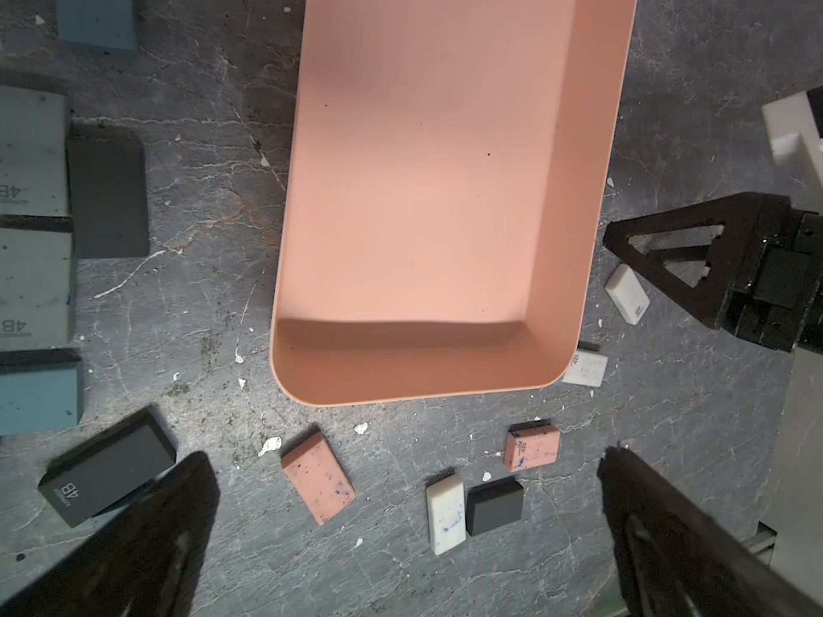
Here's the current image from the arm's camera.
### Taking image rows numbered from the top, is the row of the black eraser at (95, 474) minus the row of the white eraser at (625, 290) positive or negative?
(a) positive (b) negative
a

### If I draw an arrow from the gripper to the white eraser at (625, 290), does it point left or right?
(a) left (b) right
b

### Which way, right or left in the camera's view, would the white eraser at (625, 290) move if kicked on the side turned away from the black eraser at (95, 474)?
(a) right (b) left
b

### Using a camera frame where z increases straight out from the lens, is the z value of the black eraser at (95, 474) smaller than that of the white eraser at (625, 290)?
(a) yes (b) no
a

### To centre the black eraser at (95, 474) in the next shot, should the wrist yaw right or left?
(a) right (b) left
b

